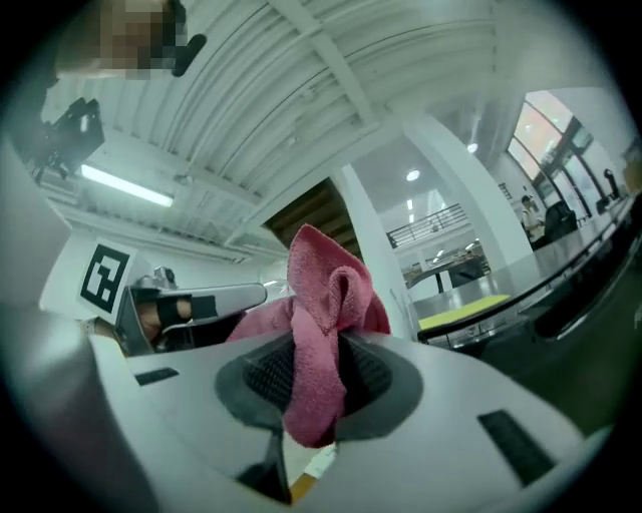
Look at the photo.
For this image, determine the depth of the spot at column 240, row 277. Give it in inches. ~122.7 inches
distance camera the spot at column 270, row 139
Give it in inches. ~52.7 inches
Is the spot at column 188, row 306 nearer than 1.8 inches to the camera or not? no
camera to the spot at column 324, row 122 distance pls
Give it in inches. ~50.4 inches
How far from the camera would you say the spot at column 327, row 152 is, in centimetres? ~143.5 centimetres
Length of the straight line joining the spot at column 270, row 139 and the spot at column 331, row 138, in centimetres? ~65.6 centimetres
